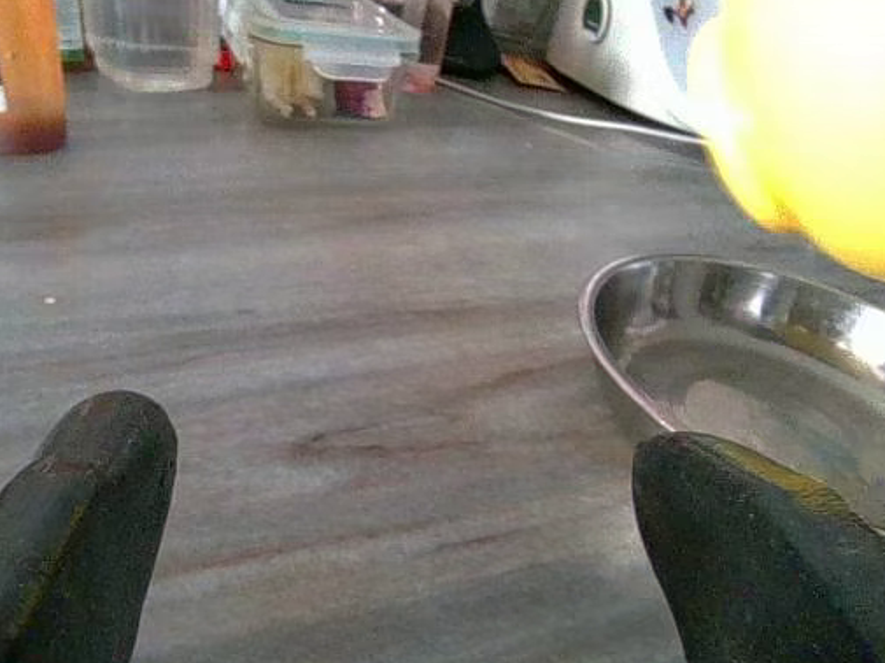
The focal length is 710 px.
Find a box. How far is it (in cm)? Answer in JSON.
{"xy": [321, 51], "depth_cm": 40.3}
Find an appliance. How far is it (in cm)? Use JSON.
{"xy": [621, 37], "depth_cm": 52.1}
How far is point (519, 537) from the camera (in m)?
0.194
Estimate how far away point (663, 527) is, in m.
0.093
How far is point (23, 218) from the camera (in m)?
0.299
